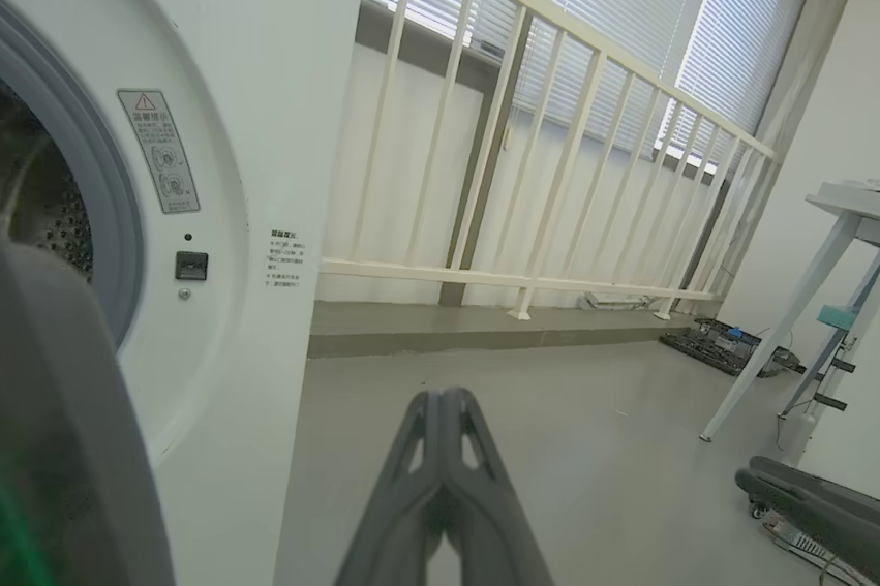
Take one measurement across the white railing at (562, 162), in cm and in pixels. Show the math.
Actual size ≈ 88.6 cm
Edges: (520, 318), (599, 32)
Size in the image = √((599 - 520)² + (318 - 32)²) = 297 px
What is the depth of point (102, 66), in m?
0.297
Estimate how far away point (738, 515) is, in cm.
110.0
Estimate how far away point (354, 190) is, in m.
1.364
